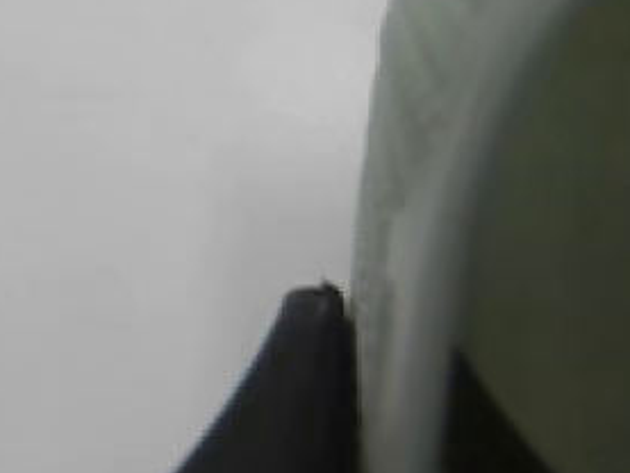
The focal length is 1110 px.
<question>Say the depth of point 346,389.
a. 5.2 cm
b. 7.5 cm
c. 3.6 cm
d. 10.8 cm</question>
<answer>d</answer>
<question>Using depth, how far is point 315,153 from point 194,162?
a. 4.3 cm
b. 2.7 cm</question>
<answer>b</answer>
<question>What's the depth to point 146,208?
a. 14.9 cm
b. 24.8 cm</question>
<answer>b</answer>
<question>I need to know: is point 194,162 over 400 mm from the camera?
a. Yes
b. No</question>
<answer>b</answer>
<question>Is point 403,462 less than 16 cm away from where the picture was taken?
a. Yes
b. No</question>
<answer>a</answer>
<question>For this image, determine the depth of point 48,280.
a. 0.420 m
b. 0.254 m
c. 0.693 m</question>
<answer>b</answer>
